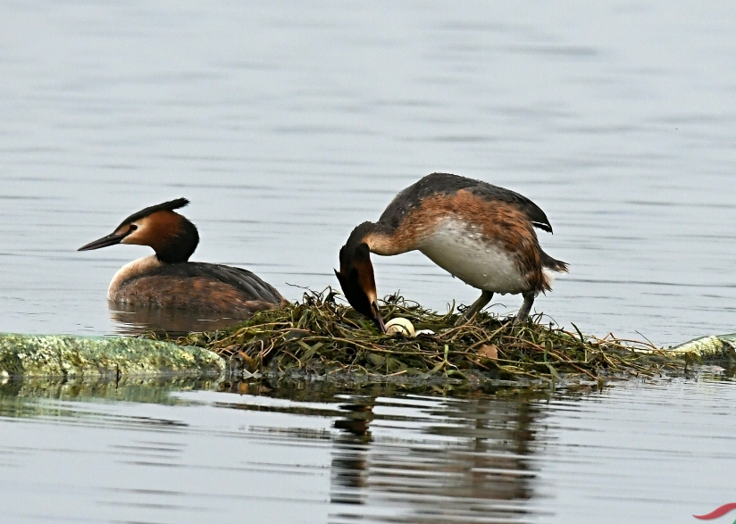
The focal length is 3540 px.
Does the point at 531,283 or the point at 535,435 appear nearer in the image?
the point at 535,435

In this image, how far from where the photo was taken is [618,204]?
39746mm

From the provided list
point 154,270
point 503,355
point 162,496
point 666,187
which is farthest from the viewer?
point 666,187

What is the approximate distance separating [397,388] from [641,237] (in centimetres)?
1672

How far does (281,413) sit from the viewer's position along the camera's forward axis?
56.9 ft

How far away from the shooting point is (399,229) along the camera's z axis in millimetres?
20937

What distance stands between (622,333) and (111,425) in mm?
9036

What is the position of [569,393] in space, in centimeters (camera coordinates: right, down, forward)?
(109, 71, 1922)

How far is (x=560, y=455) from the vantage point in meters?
16.0

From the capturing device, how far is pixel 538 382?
1968 centimetres

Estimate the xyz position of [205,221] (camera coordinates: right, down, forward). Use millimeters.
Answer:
(-1644, -408, 35905)

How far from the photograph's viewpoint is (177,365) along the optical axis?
62.9 ft

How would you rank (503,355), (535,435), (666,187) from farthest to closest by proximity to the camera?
(666,187) > (503,355) > (535,435)

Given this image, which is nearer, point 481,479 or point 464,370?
point 481,479

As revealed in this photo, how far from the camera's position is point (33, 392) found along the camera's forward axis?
17911 mm

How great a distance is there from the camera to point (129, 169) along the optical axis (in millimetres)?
42840

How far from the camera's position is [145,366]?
62.9 ft

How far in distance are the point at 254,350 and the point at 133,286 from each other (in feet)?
28.3

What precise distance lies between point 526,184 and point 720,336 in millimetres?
19265

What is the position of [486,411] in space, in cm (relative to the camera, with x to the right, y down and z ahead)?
(60, 76, 1788)

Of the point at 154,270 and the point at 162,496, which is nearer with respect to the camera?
the point at 162,496

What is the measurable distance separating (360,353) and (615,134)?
35048mm

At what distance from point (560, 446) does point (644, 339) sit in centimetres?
788
